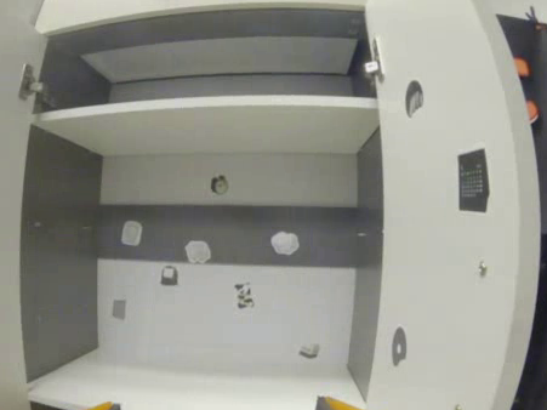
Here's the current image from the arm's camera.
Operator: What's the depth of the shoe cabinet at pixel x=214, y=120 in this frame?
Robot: 0.526 m.
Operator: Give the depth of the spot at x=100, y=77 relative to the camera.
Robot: 0.691 m.
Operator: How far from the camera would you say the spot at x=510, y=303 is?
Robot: 0.163 m.
